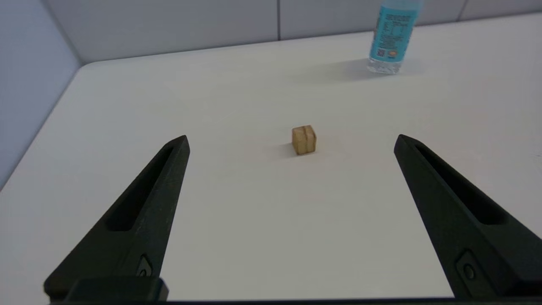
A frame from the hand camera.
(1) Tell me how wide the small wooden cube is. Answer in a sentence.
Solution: The real-world width of the small wooden cube is close to 3.3 centimetres.
